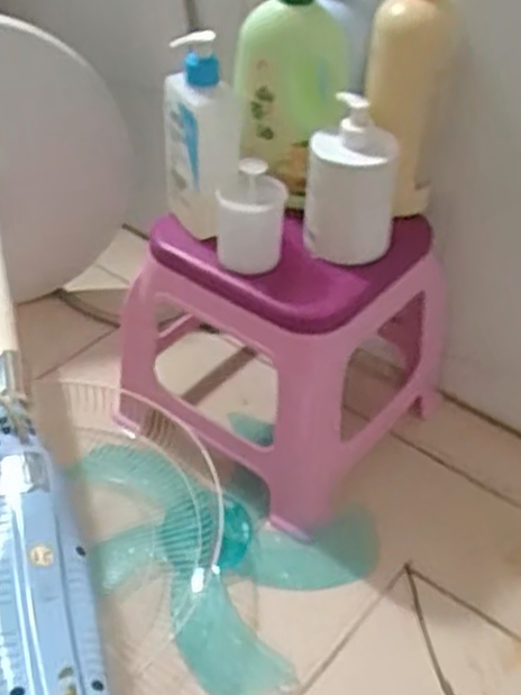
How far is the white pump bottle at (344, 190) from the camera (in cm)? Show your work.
Endpoints: (358, 95), (345, 266)
Actual span ≈ 16.1 cm
Span in the image = √((358 − 345)² + (266 − 95)²) = 171 px
Focal length ≈ 840 px
Depth = focal length × actual span ÷ span in the image = 840 × 16.1 ÷ 171 = 79.1 cm
